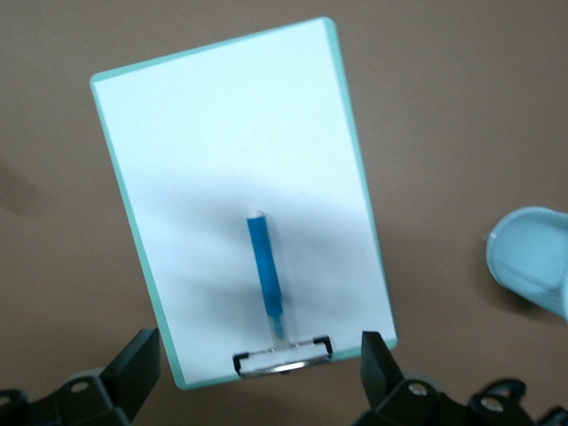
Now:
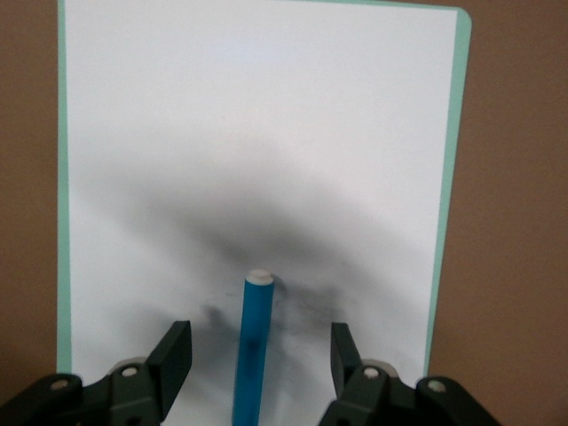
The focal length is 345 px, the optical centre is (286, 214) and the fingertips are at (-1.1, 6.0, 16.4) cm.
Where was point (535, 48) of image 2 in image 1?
[378, 23]
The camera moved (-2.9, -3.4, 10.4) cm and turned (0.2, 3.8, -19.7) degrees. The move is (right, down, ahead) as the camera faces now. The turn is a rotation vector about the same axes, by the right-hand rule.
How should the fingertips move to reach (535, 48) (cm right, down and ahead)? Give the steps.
Same point in image 1: (378, 23)
Lens distortion: small
Corrected for the turn = (378, 23) rotated by (-0.2, -3.8, 19.7) degrees = (411, 66)
Disparity in x = 411 − 535 = -124 px
Pixels from centre = 411 − 286 = 125 px
Depth = (focal length × move right − pixels from centre × move ahead) / disparity = (345 × (-2.9) − 125 × 10.4) / (-124) = (-1000.5 − 1300) / (-124) = -2300.5 / (-124) = 18.6 cm
Right of the camera ≈ 13.7 cm
Down from the camera ≈ -9.0 cm
Offset = (right, down, depth) − fingertips = (13.7, -9.0, 18.6) − (-1.1, 6.0, 16.4) = (14.8, -15.0, 2.2) cm
If I closed now, would that point be between the fingertips? no
